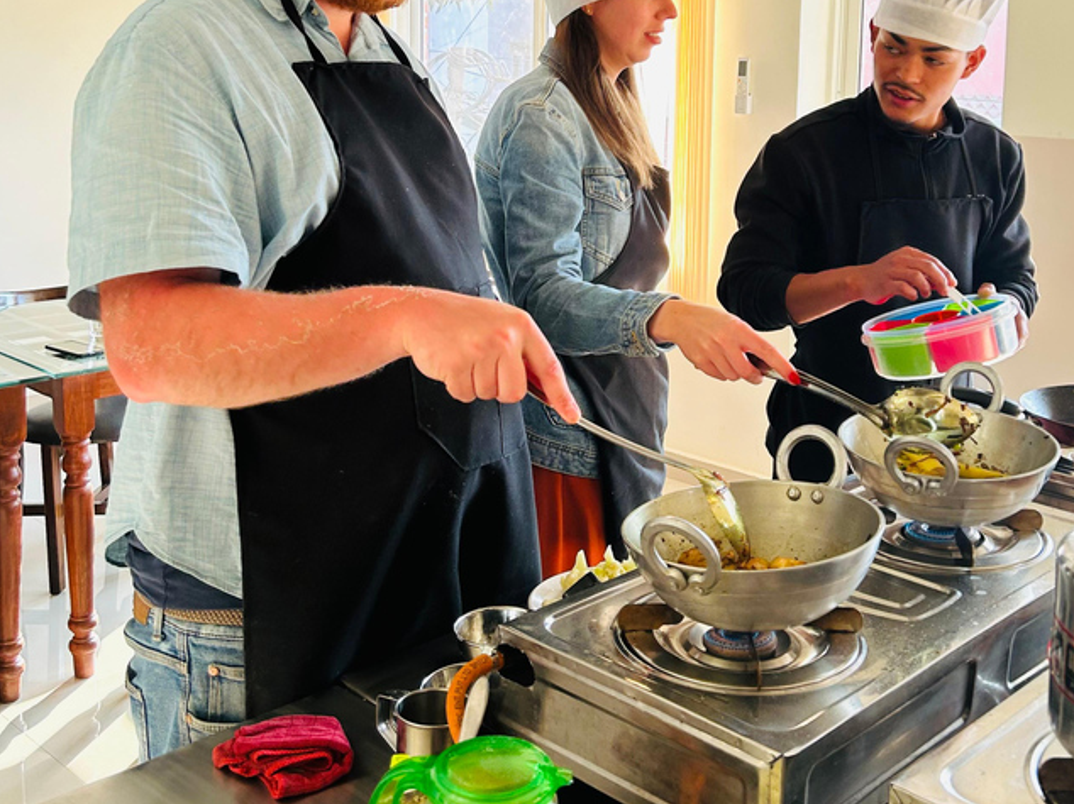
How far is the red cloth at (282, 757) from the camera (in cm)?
111.5
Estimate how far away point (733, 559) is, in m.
1.132
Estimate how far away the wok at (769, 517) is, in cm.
103.8
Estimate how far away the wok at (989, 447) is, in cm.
131.3
